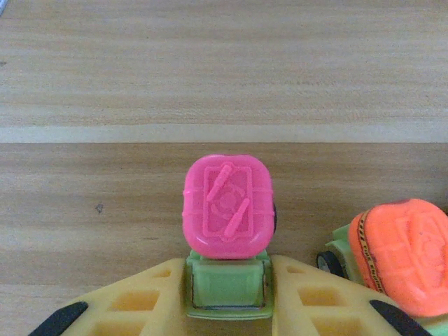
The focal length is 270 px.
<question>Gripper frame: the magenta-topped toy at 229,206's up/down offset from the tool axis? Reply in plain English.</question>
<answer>Around 3.2cm up, I think.</answer>
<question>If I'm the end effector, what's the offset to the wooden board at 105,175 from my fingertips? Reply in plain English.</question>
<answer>Shift 5.3cm left, 1.8cm up and 3.6cm forward.</answer>
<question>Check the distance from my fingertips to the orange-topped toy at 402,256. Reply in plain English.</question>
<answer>Around 5.2cm, I'd say.</answer>
